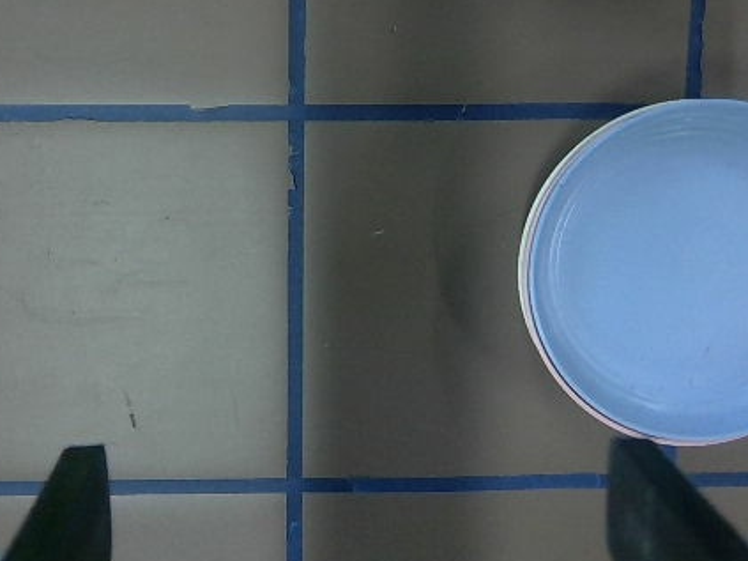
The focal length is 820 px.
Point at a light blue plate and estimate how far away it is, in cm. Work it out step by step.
Location: (686, 261)
Edges: (685, 101), (685, 443)
Span in pixels = 443 - 101 = 342 px
Actual span ≈ 20.2 cm
Distance = focal length * actual span / span in pixels = 820 * 20.2 / 342 = 48.4 cm
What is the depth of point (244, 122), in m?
0.50
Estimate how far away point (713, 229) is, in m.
0.50
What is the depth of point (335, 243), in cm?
50.8
